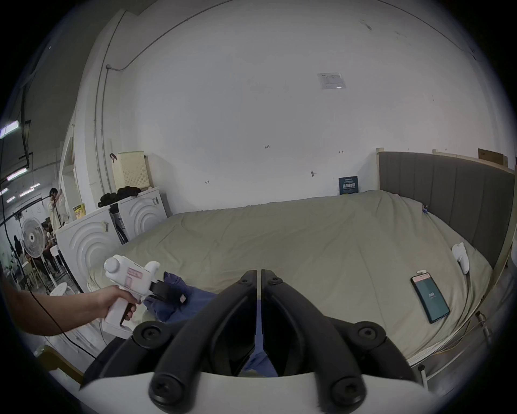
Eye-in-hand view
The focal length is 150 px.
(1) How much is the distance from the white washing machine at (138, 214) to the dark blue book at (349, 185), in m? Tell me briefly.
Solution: Around 1.947 m, point to point.
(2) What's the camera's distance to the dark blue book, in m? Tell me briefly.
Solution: Maybe 1.158 m.
